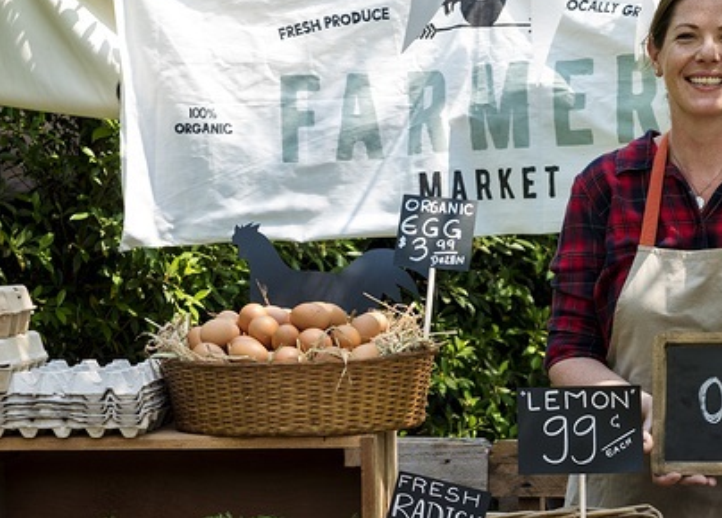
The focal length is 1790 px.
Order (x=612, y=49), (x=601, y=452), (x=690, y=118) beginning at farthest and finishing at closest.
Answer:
(x=612, y=49) → (x=690, y=118) → (x=601, y=452)

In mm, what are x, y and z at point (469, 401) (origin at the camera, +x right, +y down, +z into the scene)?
(389, 510, 6423)

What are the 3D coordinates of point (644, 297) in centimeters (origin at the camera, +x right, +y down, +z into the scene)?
(59, 8, 371)

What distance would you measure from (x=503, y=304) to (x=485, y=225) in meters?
1.33

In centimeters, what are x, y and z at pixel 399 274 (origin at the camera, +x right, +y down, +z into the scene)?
(9, 4, 434)

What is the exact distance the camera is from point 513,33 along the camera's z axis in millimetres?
5335

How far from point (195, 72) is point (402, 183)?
69 centimetres

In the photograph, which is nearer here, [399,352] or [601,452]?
[601,452]

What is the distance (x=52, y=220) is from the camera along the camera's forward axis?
20.3 feet

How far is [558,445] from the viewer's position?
3.14 metres

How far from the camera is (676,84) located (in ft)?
12.0

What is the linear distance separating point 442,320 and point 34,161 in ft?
5.05

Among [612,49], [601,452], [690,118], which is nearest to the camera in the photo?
[601,452]

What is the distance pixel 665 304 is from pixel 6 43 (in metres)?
2.62

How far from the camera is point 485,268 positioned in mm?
6548

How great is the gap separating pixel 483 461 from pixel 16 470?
1.52 meters

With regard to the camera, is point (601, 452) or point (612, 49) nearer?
point (601, 452)

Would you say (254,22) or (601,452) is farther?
(254,22)

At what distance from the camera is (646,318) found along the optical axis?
12.2 feet

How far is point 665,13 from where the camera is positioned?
3681 mm

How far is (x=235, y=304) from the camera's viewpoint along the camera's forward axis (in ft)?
20.7

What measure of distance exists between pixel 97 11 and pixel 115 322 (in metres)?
1.14

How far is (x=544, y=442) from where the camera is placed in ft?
10.3
